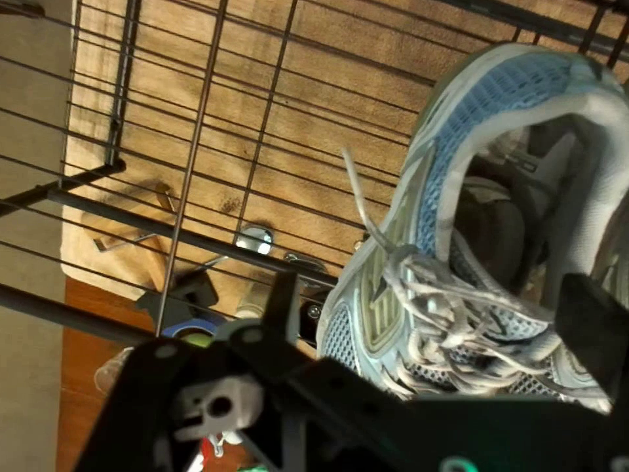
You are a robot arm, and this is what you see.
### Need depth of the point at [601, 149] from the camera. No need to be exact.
From the lens, the point at [601, 149] is about 7 in away.

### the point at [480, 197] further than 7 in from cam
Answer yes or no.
Yes.

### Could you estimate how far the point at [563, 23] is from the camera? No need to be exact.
The depth of the point at [563, 23] is 15 in.

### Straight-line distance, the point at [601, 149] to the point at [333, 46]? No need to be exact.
The actual distance between the point at [601, 149] and the point at [333, 46] is close to 16 in.

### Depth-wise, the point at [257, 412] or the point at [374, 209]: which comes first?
Between the point at [257, 412] and the point at [374, 209], the one closer to the camera is the point at [257, 412].

